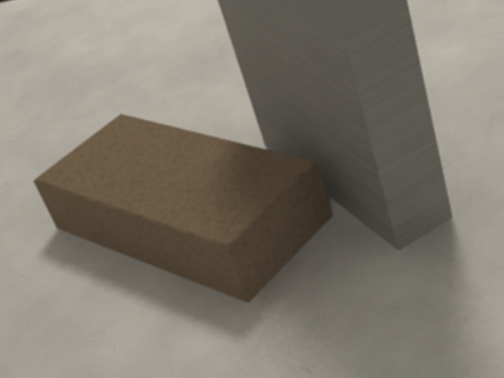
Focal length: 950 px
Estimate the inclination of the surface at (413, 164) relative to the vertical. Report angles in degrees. 0
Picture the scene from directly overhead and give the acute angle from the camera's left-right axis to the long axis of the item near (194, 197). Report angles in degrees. 41
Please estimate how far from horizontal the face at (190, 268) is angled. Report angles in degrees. 90
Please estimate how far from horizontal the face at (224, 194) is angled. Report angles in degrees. 0
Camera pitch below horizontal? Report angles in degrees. 34
